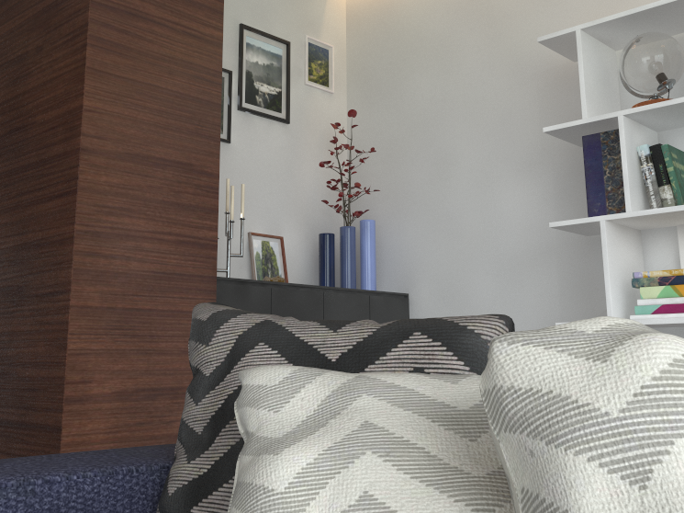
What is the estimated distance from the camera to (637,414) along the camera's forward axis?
53 centimetres

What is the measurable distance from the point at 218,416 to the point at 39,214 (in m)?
1.94

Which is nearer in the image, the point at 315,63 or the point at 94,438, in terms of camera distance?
the point at 94,438

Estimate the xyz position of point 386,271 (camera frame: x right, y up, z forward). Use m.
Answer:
(0.21, -0.07, 3.86)

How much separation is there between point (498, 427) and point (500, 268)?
289 cm

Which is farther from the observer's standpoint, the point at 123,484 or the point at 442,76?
the point at 442,76

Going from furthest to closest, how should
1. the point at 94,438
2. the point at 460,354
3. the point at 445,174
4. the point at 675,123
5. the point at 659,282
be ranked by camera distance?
1. the point at 445,174
2. the point at 675,123
3. the point at 659,282
4. the point at 94,438
5. the point at 460,354

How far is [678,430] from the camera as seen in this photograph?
0.52 meters

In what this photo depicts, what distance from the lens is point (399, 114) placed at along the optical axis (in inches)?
153

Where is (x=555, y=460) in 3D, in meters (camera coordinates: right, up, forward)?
(0.14, -0.13, 0.54)

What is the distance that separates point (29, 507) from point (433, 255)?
293 cm

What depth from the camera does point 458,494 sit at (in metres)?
0.65

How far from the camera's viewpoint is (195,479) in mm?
903

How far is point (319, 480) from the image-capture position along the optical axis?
68cm

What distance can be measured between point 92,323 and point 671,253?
202 cm

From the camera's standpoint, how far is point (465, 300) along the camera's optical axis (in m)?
3.55

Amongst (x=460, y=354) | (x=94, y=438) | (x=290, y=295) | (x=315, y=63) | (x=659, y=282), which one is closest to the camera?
(x=460, y=354)

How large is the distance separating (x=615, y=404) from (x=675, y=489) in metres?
0.06

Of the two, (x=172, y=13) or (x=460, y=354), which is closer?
(x=460, y=354)

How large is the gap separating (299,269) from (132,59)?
4.64ft

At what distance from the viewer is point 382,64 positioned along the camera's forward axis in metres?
3.99

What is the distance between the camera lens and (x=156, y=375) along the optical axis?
8.72 feet

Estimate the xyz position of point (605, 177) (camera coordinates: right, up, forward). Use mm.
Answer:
(945, 282, 2898)
